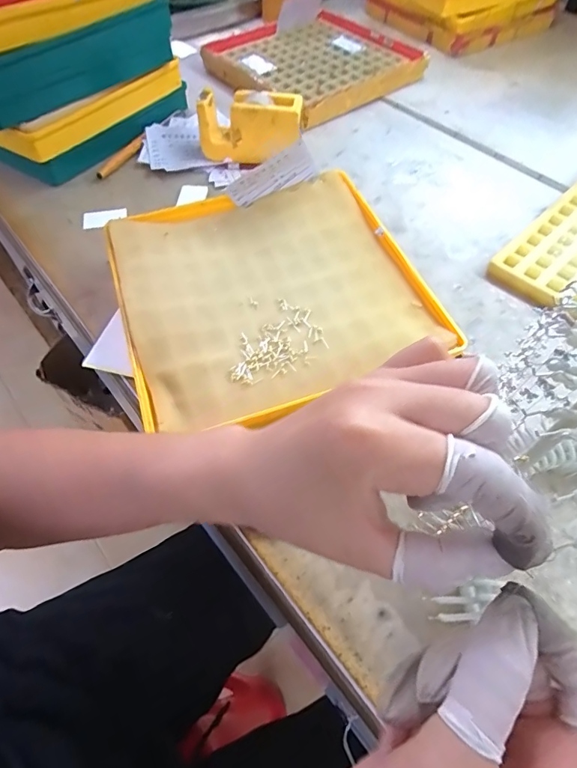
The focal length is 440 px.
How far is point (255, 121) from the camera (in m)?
0.553
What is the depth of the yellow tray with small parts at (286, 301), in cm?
42.5
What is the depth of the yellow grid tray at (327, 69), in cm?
75.9
